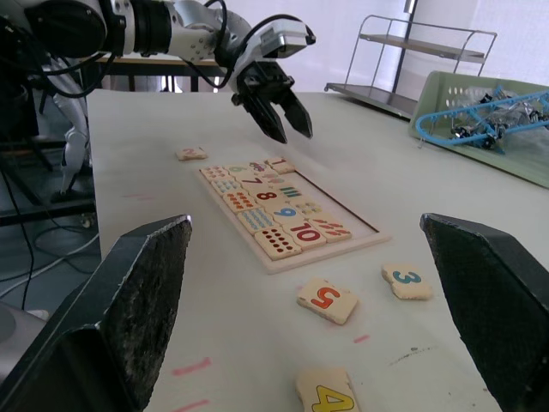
**Question:** For a two-finger grasp, how wide is the number tile @ (332, 302)? Reply in plain English.
**Answer:** To fit around the number tile @ (332, 302), the fingers should spread 1.4 inches.

**Question:** The number tile @ (332, 302) is how far from the camera? Reply in plain English.
**Answer:** The estimated depth of the number tile @ (332, 302) from the camera is 8.6 inches.

**Question:** If you measured from the camera, would the green basket or the puzzle board be closer? Reply in plain English.
**Answer:** In the comparison between the green basket and the puzzle board, the closer to the camera is the puzzle board.

